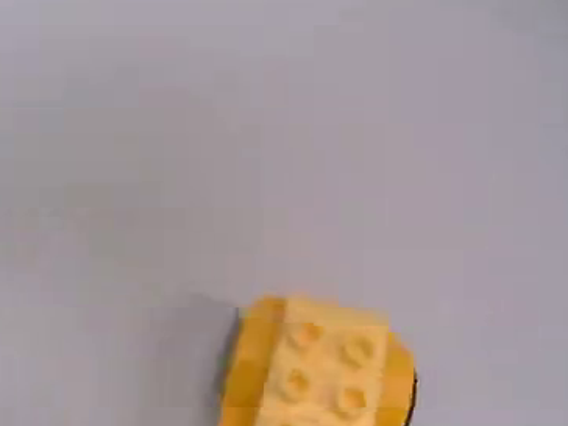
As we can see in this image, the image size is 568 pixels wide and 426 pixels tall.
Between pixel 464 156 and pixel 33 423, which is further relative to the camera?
pixel 464 156

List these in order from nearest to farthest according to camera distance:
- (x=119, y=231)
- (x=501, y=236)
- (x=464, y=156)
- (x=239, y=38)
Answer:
(x=119, y=231) → (x=501, y=236) → (x=464, y=156) → (x=239, y=38)

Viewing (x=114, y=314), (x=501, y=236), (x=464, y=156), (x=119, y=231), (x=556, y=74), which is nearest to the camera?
(x=114, y=314)

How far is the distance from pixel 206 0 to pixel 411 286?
193 mm

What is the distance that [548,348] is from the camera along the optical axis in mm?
231

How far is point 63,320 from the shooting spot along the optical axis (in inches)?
7.96

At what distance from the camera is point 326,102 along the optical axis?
0.976 ft

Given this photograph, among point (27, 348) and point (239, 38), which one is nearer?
point (27, 348)

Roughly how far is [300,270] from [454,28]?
193 millimetres

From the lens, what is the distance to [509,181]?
11.20 inches

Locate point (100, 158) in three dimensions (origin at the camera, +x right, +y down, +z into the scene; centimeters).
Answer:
(-7.6, -2.3, 25.1)

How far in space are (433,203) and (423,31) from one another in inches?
4.88

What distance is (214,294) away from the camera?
22.0 cm

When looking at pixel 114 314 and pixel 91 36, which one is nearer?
pixel 114 314

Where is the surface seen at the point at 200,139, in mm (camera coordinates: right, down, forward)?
(-37, -32, 267)

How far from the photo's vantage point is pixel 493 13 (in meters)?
0.371

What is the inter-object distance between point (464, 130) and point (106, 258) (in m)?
0.179

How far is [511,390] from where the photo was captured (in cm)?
21.7

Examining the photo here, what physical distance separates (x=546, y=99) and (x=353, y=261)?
0.516 feet

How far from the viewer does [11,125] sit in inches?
9.99

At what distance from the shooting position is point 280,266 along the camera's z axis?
0.233m

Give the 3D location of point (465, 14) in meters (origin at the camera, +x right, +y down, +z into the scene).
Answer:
(0.102, -0.112, 0.365)

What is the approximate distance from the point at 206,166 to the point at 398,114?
0.328 ft
